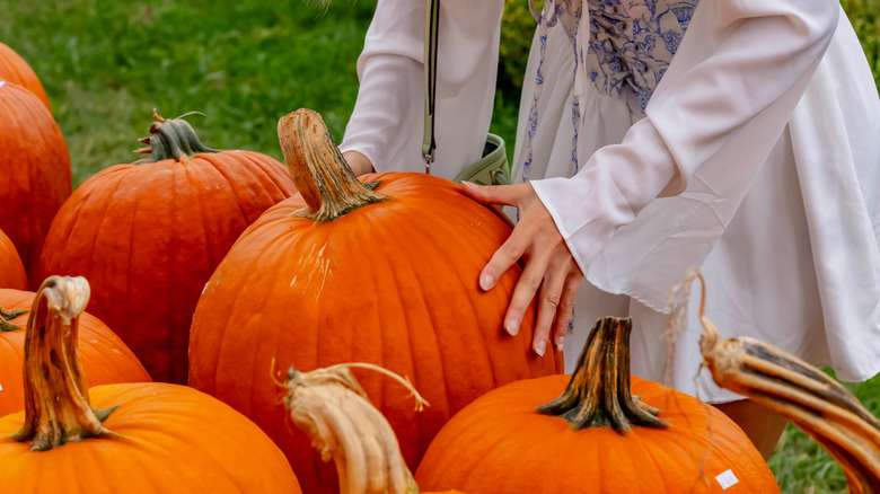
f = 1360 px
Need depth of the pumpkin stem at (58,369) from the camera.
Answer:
1.13 m.
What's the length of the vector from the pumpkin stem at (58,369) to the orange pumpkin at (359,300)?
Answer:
0.33 m.
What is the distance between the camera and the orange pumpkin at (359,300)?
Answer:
1.35 m.
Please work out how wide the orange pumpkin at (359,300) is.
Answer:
0.38 m.
